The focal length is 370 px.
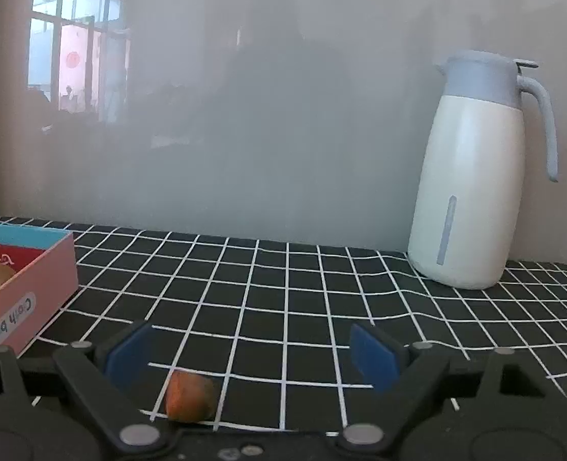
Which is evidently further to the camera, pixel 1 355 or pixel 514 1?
pixel 514 1

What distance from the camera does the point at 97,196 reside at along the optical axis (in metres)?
0.515

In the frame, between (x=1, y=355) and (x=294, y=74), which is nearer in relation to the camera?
(x=1, y=355)

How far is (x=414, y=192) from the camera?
19.44 inches

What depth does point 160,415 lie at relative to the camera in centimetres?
19.9

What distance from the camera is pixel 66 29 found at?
0.446 m

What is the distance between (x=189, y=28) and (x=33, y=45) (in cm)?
26.8

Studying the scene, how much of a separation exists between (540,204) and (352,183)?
0.308 meters

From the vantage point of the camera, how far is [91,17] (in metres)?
0.442

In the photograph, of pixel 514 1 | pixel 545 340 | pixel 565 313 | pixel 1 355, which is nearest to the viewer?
pixel 1 355

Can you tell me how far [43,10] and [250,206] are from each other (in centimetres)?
46.2

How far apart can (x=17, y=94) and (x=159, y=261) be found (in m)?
0.393

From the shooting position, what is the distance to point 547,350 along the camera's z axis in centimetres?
28.3

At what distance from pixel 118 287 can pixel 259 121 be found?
273mm

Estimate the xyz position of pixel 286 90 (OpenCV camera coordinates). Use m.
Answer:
(0.006, -0.180, 0.467)

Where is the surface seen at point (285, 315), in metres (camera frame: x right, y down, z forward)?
(0.002, 0.074, 0.327)

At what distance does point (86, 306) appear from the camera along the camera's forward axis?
0.299 m

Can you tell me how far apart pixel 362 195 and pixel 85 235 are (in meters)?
0.372

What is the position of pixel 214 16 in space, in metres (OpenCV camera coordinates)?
(-0.087, -0.286, 0.442)

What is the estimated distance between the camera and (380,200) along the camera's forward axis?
0.499m

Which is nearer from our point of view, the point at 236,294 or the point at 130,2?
the point at 236,294

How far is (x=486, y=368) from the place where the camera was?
7.8 cm

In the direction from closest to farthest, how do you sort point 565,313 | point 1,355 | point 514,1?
point 1,355
point 565,313
point 514,1
